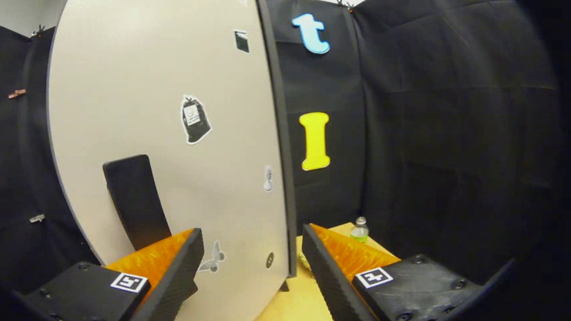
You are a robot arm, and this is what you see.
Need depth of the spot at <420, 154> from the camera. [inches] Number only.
34.6
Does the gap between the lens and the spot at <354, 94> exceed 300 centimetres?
no
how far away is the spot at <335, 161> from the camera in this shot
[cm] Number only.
114.7
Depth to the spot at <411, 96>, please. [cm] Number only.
85.4
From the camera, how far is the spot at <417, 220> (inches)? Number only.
36.1
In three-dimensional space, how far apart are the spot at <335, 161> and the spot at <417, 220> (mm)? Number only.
589
